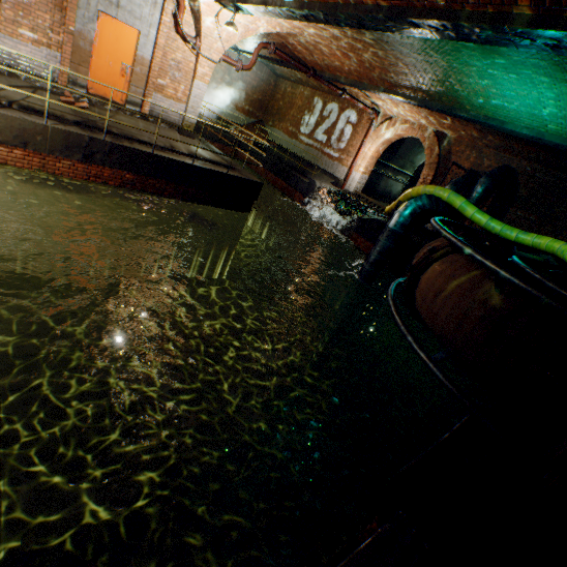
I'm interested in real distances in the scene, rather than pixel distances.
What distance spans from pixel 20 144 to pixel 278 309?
413 inches

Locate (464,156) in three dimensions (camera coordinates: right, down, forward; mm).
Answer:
(7462, -5238, 13351)

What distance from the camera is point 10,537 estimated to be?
18.9 ft

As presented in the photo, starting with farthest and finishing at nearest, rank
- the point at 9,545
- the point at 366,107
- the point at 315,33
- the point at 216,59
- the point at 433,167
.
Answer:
the point at 366,107 > the point at 433,167 > the point at 216,59 > the point at 315,33 > the point at 9,545

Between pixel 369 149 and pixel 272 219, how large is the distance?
6.45m

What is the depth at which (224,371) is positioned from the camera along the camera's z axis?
1093 cm

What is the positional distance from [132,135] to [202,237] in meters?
3.89

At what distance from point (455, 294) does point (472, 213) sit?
8.39 meters

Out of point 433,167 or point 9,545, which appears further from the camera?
point 433,167

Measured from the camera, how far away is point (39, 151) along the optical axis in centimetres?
803

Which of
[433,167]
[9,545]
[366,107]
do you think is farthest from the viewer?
[366,107]

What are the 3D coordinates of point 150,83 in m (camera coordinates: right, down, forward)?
(-4.15, -6.28, 10.20)

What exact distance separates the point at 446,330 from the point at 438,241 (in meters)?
1.44

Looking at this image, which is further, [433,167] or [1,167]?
[433,167]

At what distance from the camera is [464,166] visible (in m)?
13.4

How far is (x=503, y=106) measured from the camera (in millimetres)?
7534

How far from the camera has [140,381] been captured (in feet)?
30.8

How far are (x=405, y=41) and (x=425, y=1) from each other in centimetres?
290

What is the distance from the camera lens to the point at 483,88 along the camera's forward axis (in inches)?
289

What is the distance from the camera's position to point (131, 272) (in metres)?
11.4

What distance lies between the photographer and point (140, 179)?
9.73 meters

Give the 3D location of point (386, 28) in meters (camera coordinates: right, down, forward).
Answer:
(1.74, -4.31, 5.41)

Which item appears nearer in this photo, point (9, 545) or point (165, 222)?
point (9, 545)
